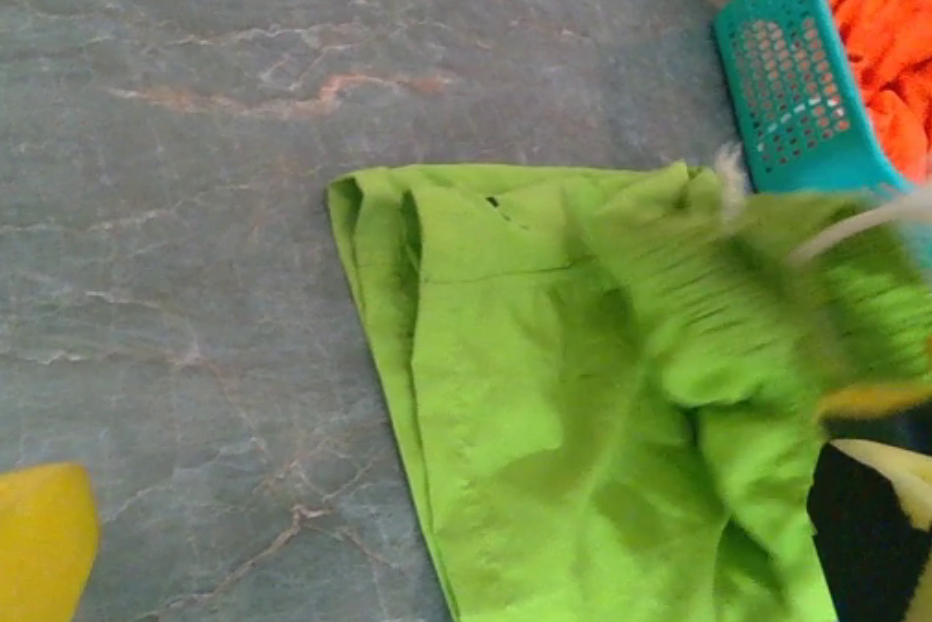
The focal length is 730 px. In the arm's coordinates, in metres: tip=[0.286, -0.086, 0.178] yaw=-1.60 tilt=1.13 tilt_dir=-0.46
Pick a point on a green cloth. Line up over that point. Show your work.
Green cloth: pixel (606, 358)
Where the gripper would land: (70, 557)
Gap right in the picture ≈ 0.211 m
Gap up in the picture ≈ 0.093 m
Picture right, in the arm's axes = (cos(yaw), sin(yaw)) = (cos(-1.60), sin(-1.60)) = (-0.029, -1.000)
Picture up, in the arm's axes = (-sin(yaw), cos(yaw)) = (1.000, -0.029)
Move = gap right × picture right + gap up × picture up = 0.211 × (-0.029, -1.000) + 0.093 × (1.000, -0.029) = (0.087, -0.214) m
Target = tip + move = (0.286, -0.086) + (0.087, -0.214) = (0.373, -0.300) m
Length of the move = √(0.087² + (-0.214)²) = 0.231 m
Already lined up (within 0.02 m)? 0.231 ≥ 0.02, so no
